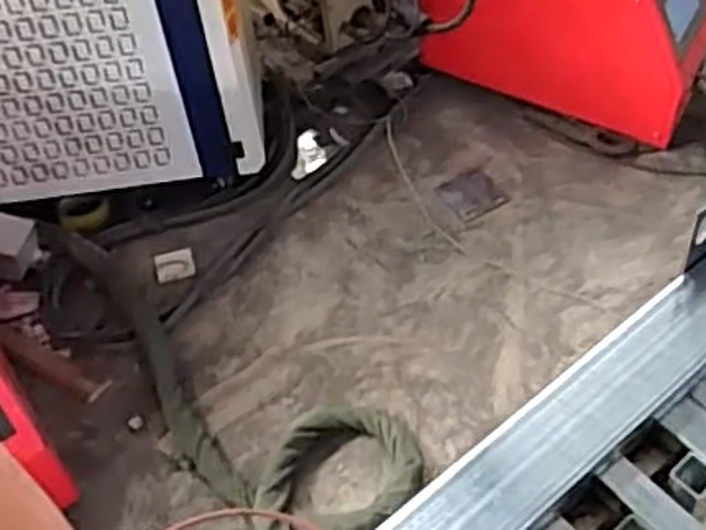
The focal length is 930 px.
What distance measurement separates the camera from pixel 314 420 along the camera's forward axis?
144.5 cm

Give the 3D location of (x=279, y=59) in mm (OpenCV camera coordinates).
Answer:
(-155, -438, 1989)

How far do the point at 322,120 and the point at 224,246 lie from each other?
39.2cm

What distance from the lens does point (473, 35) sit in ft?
6.196

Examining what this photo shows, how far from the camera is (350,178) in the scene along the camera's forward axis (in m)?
1.822

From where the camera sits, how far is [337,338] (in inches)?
62.22

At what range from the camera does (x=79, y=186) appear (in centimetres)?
171.5

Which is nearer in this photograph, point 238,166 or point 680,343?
point 680,343

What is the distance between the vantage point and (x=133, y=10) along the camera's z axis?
4.800 ft

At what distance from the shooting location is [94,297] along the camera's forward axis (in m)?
1.639

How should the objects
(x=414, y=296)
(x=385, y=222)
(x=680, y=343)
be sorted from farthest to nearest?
(x=385, y=222), (x=414, y=296), (x=680, y=343)

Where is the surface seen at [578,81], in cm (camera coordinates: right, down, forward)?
(45.2, -36.9, 181.8)

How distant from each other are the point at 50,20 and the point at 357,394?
29.51 inches

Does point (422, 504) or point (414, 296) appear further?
point (414, 296)

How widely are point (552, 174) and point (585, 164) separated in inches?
2.88

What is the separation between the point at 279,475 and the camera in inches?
53.95

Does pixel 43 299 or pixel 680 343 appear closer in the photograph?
pixel 680 343

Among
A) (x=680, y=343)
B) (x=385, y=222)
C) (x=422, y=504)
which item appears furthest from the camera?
(x=385, y=222)

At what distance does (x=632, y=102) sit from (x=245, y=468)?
99.8 centimetres

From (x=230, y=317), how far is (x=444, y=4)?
794mm

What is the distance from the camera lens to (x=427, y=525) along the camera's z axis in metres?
0.475

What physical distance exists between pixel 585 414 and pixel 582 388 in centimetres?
1.6

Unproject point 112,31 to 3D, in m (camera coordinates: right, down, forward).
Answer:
(-0.375, -0.366, 1.486)
